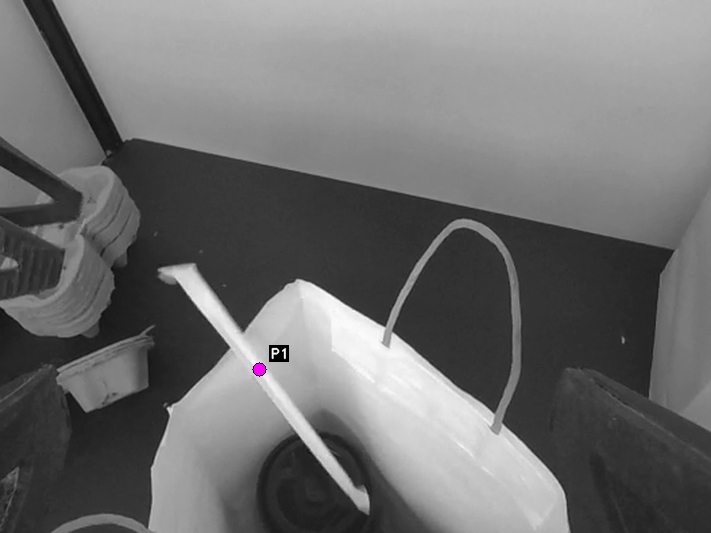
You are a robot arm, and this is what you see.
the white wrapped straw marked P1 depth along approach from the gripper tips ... 0.181 m.
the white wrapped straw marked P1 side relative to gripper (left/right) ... Left.
